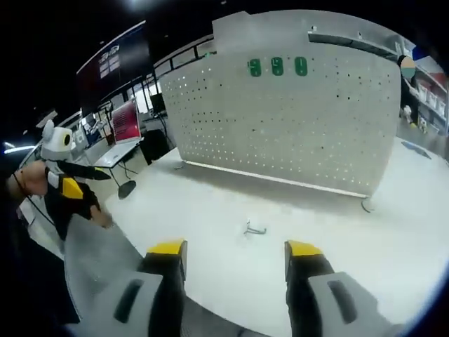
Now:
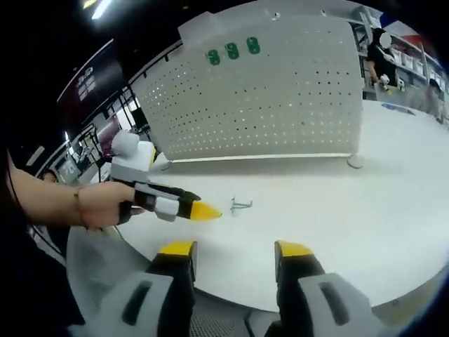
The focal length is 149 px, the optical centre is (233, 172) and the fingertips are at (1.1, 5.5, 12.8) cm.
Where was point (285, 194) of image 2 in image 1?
[298, 226]
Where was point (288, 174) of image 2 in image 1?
[301, 204]
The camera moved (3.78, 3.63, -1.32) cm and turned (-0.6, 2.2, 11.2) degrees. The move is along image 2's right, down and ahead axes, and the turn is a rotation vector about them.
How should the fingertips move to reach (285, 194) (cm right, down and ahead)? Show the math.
Same point in image 1: (298, 226)
Lens distortion: too large to triangulate
Depth by eye ~ 30.8 cm
Right of the camera ~ 11.5 cm
Down from the camera ~ 4.7 cm
From the fingertips = (right, down, depth) - fingertips = (11.5, 4.7, 30.8) - (1.1, 5.5, 12.8) = (10.4, -0.8, 18.0) cm
Between the fingers? no
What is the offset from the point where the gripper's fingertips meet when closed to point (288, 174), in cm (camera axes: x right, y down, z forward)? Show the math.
Same point in image 1: (301, 204)
Lens distortion: too large to triangulate
Depth by eye ~ 35.3 cm
Right of the camera ~ 13.8 cm
Down from the camera ~ 0.5 cm
From the fingertips = (right, down, depth) - fingertips = (13.8, 0.5, 35.3) - (1.1, 5.5, 12.8) = (12.7, -5.0, 22.5) cm
Between the fingers? no
